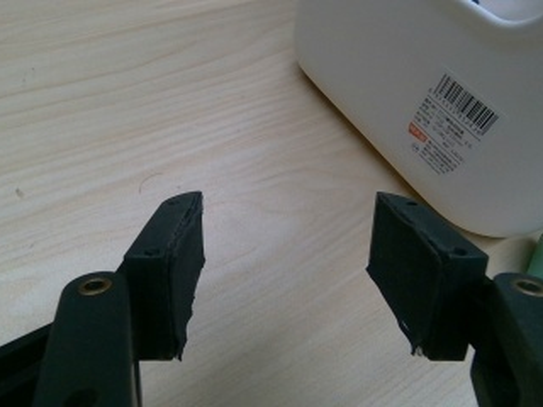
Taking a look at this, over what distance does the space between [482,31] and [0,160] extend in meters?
0.203

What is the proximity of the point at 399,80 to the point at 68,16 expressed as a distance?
0.215 m

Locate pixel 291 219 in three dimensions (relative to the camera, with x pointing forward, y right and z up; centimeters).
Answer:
(16.8, 0.9, -0.7)

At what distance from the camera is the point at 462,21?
0.120 meters

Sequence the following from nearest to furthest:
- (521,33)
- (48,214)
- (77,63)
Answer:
(521,33)
(48,214)
(77,63)

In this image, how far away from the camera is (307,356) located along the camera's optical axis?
5.35 inches

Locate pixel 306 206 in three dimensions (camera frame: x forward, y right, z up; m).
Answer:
(0.173, 0.016, -0.001)

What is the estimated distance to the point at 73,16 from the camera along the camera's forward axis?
0.772 feet

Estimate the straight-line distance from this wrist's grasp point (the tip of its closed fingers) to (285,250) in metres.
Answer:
0.047

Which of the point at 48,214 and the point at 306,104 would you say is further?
the point at 306,104

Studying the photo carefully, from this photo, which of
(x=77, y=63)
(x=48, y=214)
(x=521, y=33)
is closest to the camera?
(x=521, y=33)

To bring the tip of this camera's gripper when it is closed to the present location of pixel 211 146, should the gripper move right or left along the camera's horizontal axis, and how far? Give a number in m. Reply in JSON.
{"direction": "left", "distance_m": 0.036}

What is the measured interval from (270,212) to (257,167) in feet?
0.089

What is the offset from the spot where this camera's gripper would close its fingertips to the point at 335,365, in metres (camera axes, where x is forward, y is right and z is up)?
(0.022, 0.018, -0.052)

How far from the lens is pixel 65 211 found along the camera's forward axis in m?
0.157

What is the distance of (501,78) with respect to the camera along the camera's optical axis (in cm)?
11.7

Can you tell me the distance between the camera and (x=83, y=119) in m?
0.187

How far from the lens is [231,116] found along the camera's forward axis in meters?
0.200

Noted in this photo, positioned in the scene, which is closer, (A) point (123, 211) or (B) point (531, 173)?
(B) point (531, 173)

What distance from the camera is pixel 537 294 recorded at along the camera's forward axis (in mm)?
68

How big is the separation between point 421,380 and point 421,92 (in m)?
0.108

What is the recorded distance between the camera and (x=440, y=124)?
144 millimetres

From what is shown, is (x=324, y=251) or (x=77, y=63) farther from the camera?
(x=77, y=63)

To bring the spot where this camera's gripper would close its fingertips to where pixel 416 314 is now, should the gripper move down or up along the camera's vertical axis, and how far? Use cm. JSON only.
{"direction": "down", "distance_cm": 1.7}

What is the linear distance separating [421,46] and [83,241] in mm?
153

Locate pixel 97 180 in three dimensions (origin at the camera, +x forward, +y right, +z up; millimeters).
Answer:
(168, -81, 11)

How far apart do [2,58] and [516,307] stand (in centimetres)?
26.4
